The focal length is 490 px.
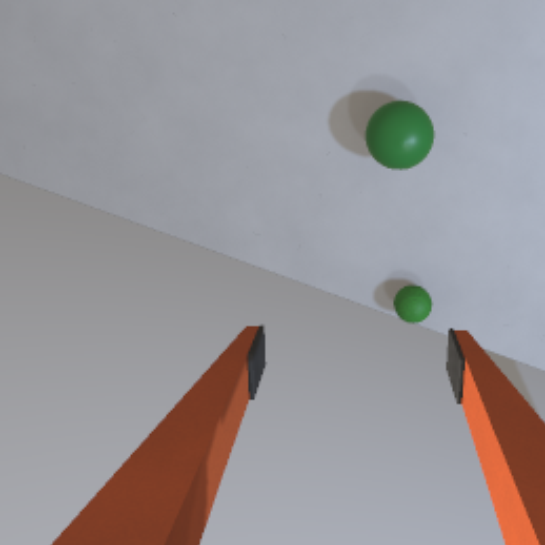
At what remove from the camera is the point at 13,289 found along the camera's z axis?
90.9cm

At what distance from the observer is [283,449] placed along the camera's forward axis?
0.777 m

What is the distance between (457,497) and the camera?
786 millimetres

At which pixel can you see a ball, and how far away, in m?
(400, 135), 0.417 m

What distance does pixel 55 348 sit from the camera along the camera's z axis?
2.708 ft
